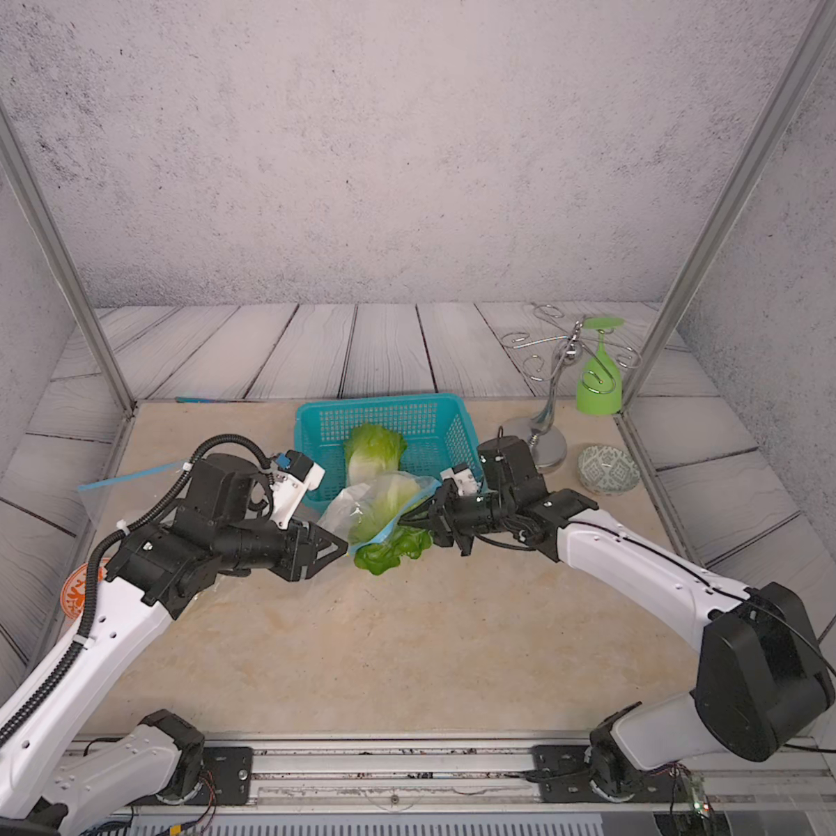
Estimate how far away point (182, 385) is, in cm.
124.1
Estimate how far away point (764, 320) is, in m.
0.859
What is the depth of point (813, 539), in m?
0.770
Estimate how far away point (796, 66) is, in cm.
75.7
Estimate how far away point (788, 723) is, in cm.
43.2
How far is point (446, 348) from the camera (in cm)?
117.0
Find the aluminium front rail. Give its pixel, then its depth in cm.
(327, 772), 76.0 cm
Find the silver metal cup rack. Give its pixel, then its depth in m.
(558, 334), 0.932 m
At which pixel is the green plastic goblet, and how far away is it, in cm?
(600, 385), 86.8 cm
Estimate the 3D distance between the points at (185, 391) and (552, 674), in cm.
95.9
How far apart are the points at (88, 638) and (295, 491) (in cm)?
26.7
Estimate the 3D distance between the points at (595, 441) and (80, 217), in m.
1.122
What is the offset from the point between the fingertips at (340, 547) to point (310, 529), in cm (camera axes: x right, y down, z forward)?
-3.5, -3.5, -6.7
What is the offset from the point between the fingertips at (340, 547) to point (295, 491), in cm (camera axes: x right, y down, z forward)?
-5.3, -7.9, -5.9
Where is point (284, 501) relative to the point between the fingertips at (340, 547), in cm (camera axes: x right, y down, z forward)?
-6.6, -6.7, -6.2
